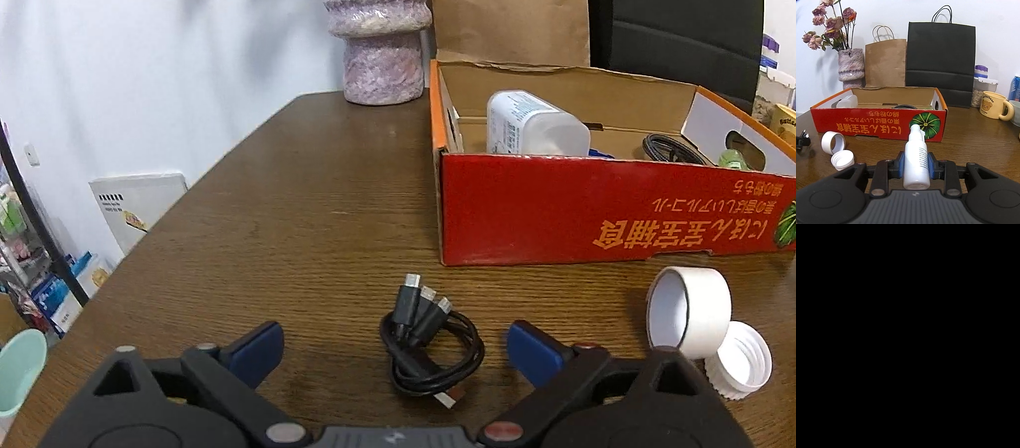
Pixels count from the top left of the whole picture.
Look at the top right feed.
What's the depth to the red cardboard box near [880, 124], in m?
Depth: 0.249 m.
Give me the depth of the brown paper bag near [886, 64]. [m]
That's 0.522 m.
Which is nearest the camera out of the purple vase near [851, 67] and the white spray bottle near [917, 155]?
The white spray bottle sits closer.
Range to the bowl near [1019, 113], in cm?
Looks like 29.2 cm.
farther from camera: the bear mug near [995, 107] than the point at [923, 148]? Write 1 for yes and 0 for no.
1
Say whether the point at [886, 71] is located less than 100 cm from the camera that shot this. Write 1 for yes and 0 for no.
1
